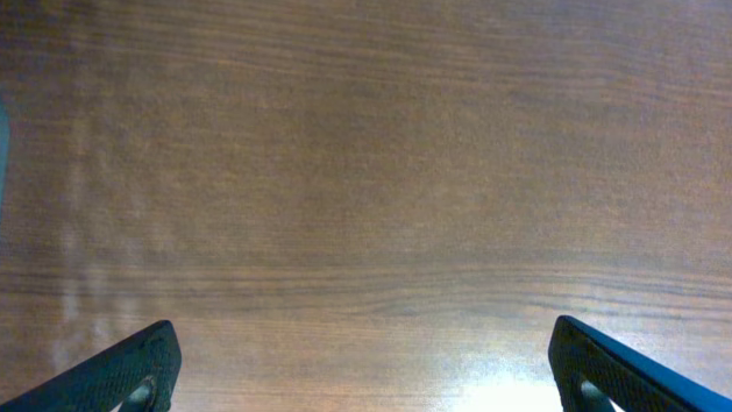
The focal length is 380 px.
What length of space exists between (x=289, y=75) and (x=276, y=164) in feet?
0.210

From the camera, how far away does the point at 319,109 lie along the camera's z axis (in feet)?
0.884

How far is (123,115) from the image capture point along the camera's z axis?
25.8cm

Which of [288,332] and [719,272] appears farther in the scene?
[719,272]

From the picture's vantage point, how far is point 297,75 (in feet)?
0.877

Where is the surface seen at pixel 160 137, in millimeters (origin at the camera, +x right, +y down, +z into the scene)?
(-143, -47, 261)

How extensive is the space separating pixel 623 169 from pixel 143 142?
0.355 meters

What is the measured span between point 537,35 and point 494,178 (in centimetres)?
11.2

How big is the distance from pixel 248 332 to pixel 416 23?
9.98 inches

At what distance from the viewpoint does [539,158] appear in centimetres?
28.4

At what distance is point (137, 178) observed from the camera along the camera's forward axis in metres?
0.261

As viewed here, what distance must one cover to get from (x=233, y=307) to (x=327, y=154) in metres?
0.129

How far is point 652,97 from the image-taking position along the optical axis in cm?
29.0

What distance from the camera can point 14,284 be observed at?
256 millimetres

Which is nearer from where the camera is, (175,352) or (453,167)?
(175,352)

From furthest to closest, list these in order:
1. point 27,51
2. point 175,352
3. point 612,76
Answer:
point 612,76
point 27,51
point 175,352

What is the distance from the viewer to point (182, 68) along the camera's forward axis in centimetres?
26.1

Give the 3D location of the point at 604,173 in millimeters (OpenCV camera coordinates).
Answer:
(184, -25, 289)

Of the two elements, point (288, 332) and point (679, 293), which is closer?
point (288, 332)

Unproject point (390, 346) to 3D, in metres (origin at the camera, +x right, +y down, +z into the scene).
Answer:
(0.018, 0.104, 0.280)

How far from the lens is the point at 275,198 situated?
269 mm

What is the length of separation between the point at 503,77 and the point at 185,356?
307 mm

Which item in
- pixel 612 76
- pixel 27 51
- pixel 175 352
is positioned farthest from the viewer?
pixel 612 76
